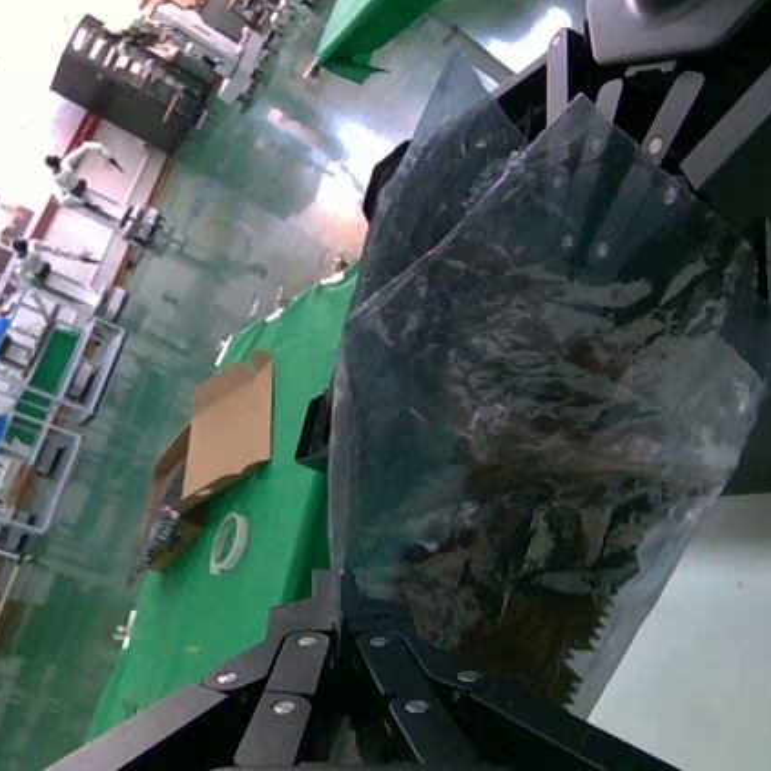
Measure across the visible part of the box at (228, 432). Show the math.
Actual size ≈ 43.7 cm
Opposite edges: (153, 569), (269, 358)
Apparent size = √((269 - 153)² + (569 - 358)²) = 241 px
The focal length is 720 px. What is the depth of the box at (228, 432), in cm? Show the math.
Distance = focal length × actual size / apparent size = 720 × 43.7 / 241 = 130.6 cm
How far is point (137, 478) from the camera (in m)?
4.652
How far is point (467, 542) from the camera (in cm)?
21.8
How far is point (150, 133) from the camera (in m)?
8.159
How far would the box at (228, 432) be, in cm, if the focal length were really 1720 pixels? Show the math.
Distance = focal length × actual size / apparent size = 1720 × 43.7 / 241 = 311.9 cm
